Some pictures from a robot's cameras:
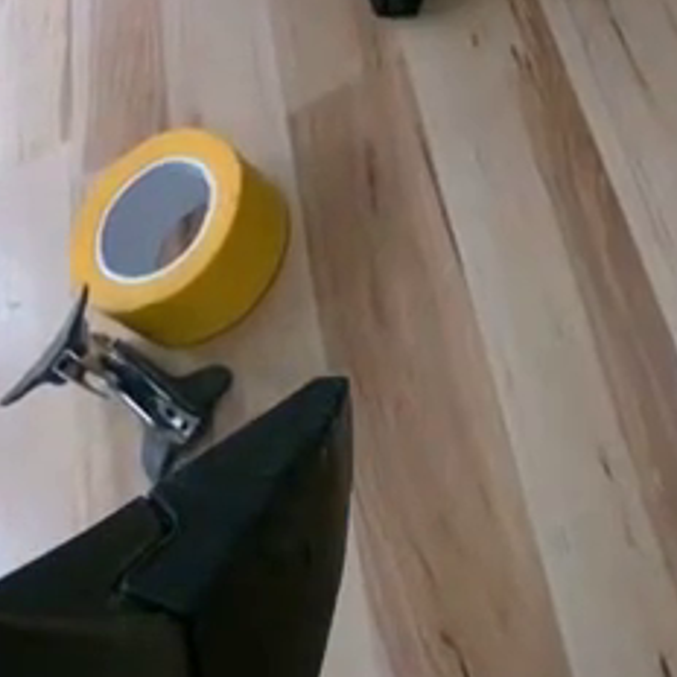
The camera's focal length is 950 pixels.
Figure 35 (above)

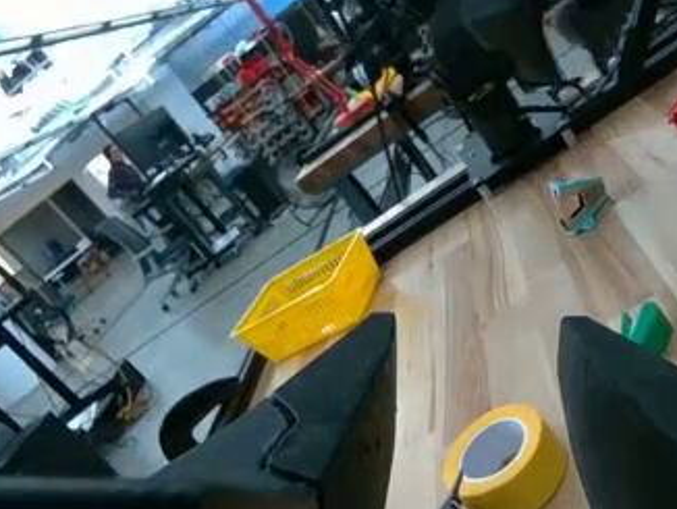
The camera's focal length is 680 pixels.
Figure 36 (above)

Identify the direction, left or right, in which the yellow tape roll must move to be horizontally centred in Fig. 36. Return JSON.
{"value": "left"}

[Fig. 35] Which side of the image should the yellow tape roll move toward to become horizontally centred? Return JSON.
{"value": "right"}

